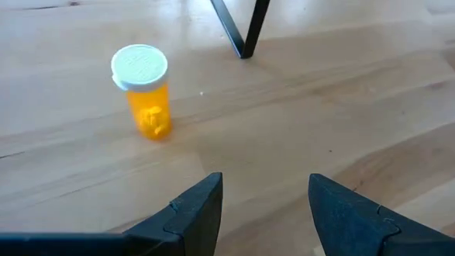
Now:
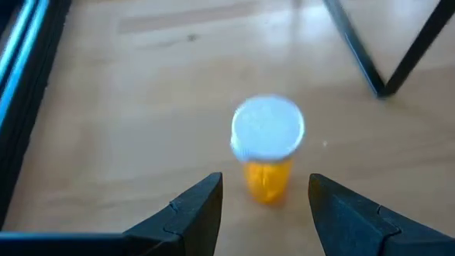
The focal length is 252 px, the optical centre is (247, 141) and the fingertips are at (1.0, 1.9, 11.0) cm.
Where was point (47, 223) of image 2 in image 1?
out of view
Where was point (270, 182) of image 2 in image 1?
[156, 121]
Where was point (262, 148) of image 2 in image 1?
[137, 80]
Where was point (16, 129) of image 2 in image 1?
out of view
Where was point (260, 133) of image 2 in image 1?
[135, 70]
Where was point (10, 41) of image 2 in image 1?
out of view
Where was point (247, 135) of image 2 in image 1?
[124, 71]
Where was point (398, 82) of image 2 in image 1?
[253, 45]
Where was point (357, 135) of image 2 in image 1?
[226, 85]
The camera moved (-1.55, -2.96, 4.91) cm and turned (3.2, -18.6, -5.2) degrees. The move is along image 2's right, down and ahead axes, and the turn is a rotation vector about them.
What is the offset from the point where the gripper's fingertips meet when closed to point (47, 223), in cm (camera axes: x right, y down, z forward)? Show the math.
Same point in image 1: out of view, so can't triangulate
Depth ≈ 14.4 cm
Right of the camera ≈ -11.6 cm
Down from the camera ≈ 4.8 cm
From the fingertips = (right, down, depth) - fingertips = (-11.6, 4.8, 14.4) - (1.0, 1.9, 11.0) = (-12.6, 2.9, 3.4) cm
Between the fingers? no
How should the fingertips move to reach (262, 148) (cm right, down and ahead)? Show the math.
Same point in image 1: (137, 80)
Lens distortion: small
With the camera's turn undone = (137, 80) rotated by (-3.2, 18.6, 5.2) degrees = (230, 94)
Shift in y = 94 - 148 = -54 px
Pixels from centre = 94 - 141 = -47 px
Depth = (focal length · move down - pixels from centre · move ahead) / shift = (252 · (-2.96) - (-47) · 4.91) / (-54) = (-745.92 - (-230.77)) / (-54) = -515.15 / (-54) = 9.5 cm
Right of the camera = (x - centre x) · depth / focal length = (262 - 247) · 9.5 / 252 = 0.6 cm
Down from the camera = (y - centre y) · depth / focal length = (148 - 141) · 9.5 / 252 = 0.3 cm
From the fingertips = (right, down, depth) - fingertips = (0.6, 0.3, 9.5) - (1.0, 1.9, 11.0) = (-0.4, -1.6, -1.5) cm
Between the fingers? no
